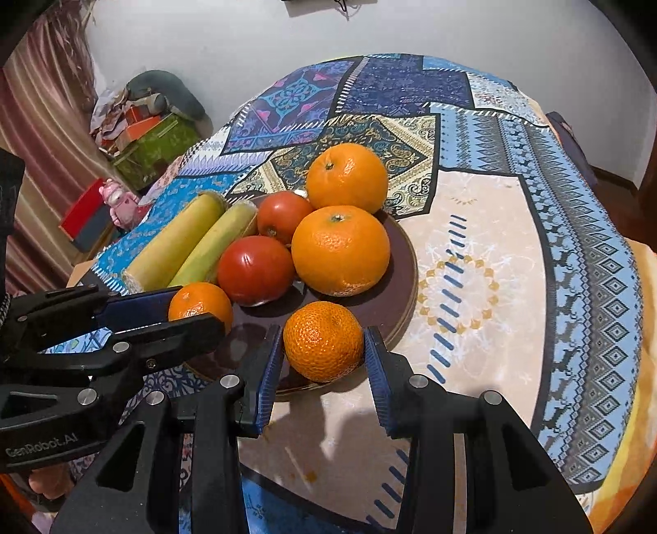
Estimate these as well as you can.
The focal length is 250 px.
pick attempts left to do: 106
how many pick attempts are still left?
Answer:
there are 106 pick attempts left.
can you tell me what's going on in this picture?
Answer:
a black gripper is reaching toward an orange fruit at the edge of a plate of fruit and vegetables on a table with a patterned cloth.
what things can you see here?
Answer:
oranges, tomatoes, two pale green and yellow vegetables, a dark plate, a patterned tablecloth, a curtain and a black gripper.
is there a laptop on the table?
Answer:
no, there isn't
Depth to the brown plate at (405, 283), please.
Answer:
15.7 centimetres
Can you tell how far the patchwork cloth at (513, 255) is from the camera?
Answer:
13.0 centimetres
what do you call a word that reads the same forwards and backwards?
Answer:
it's called a palindrome.
For this image, determine the depth of the surface at (370, 78).
Answer:
34.4 centimetres
